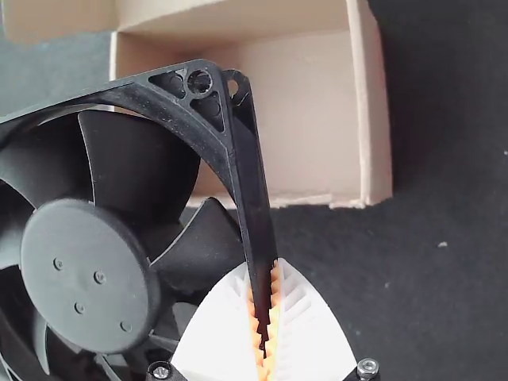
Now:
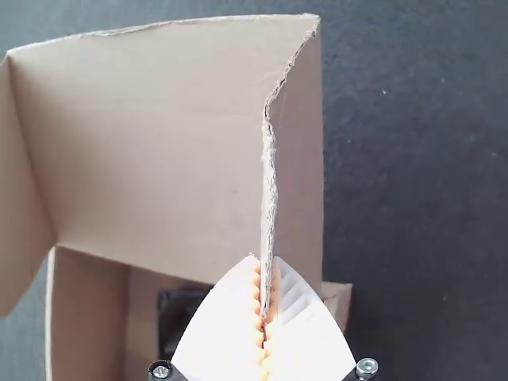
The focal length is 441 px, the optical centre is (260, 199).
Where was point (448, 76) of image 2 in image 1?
out of view
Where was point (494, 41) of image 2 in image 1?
out of view
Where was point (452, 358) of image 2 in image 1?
[489, 74]
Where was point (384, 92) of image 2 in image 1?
out of view
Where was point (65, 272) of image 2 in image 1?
[129, 66]
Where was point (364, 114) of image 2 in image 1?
out of view
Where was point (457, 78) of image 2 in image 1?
out of view
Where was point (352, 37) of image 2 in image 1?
out of view
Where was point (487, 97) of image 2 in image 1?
out of view
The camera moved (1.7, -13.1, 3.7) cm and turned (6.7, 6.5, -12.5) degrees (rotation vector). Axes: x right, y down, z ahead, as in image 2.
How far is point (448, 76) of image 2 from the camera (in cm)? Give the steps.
Match in image 1: out of view, so can't triangulate
Depth: about 27.5 cm
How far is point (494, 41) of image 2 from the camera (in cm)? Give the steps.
Match in image 1: out of view, so can't triangulate
Depth: about 26.6 cm
